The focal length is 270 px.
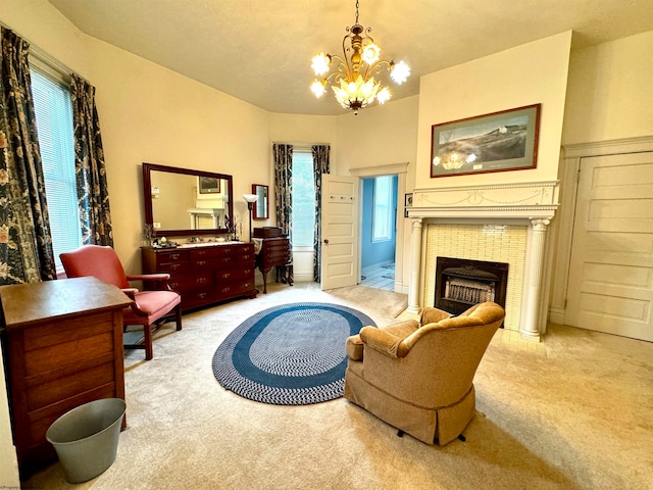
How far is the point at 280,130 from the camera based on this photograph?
514cm

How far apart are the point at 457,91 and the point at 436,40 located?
27.5 inches

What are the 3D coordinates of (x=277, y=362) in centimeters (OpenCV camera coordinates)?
(-45, 108, 244)

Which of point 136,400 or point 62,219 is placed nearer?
point 136,400

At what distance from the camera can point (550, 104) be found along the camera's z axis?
2799mm

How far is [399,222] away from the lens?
15.7 feet

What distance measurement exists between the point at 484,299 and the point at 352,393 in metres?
2.37

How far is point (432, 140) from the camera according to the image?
139 inches

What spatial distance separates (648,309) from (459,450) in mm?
3104

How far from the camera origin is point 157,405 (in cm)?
191

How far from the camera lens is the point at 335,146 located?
5.27 metres

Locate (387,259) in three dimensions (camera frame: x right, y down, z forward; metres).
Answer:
(1.84, 0.45, 8.07)

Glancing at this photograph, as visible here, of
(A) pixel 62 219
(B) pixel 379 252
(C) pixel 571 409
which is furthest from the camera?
(B) pixel 379 252

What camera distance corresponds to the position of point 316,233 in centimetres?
533

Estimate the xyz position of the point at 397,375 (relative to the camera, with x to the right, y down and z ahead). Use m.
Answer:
(0.43, 0.80, 1.63)

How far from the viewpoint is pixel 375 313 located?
3.71 m

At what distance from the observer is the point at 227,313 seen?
3660mm

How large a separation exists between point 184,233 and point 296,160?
99.9 inches

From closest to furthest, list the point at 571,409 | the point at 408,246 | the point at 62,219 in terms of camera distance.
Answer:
1. the point at 571,409
2. the point at 62,219
3. the point at 408,246

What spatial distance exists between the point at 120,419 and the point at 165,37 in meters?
3.68

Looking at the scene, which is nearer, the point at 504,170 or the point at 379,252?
the point at 504,170

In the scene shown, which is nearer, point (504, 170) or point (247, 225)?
point (504, 170)

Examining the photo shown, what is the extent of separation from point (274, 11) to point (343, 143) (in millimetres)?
2779
